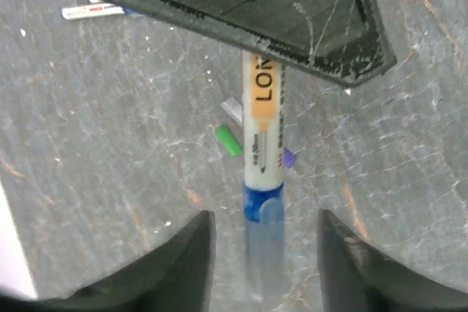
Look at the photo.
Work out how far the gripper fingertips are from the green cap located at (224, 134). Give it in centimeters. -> Roughly 21.4 cm.
